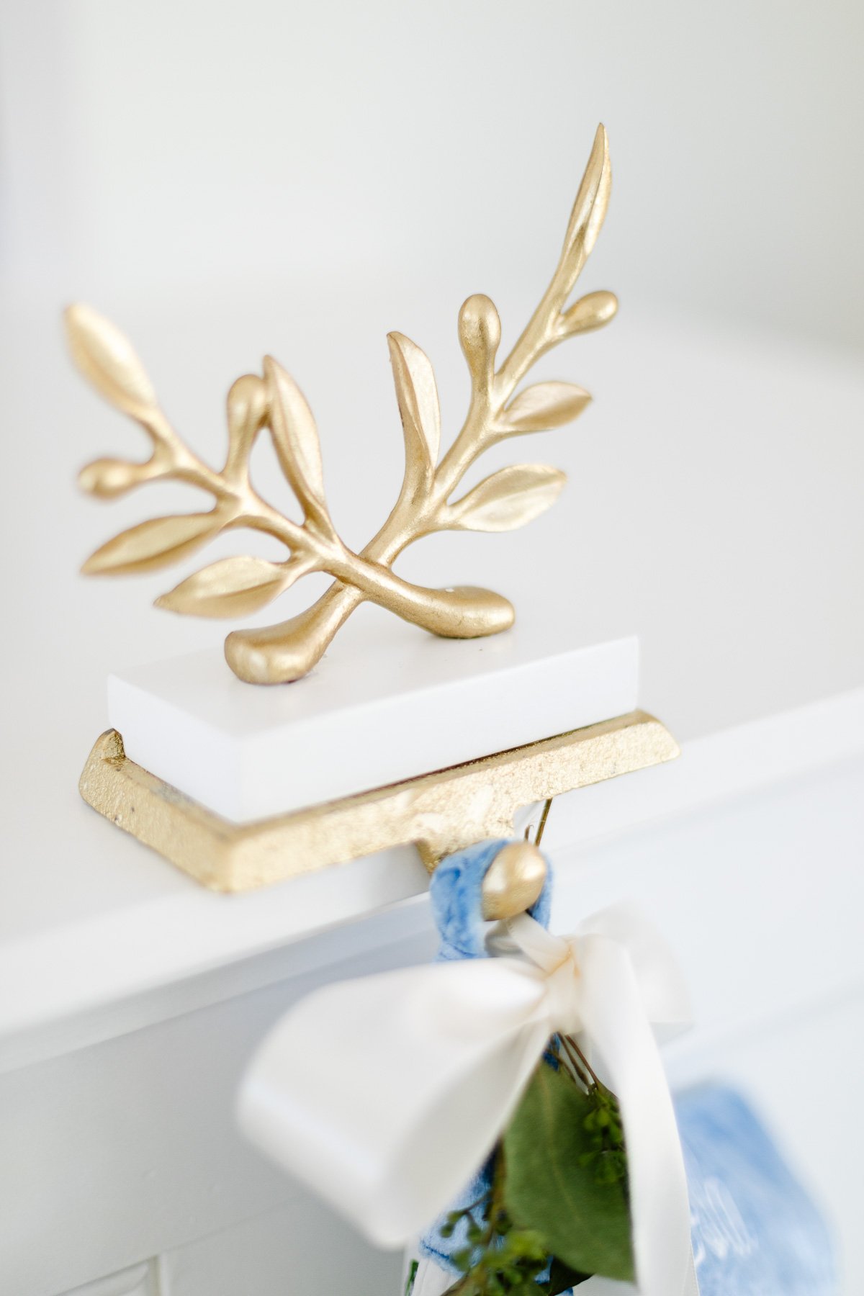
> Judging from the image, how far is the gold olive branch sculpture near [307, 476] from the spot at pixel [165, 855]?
98 millimetres.
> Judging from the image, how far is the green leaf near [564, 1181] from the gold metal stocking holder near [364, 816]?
101 millimetres.
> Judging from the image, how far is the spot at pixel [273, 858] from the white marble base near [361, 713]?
41 millimetres.
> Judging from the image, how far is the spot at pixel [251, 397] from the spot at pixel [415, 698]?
84 millimetres.
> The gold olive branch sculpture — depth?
496 millimetres.
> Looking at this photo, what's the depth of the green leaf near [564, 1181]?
500 millimetres.
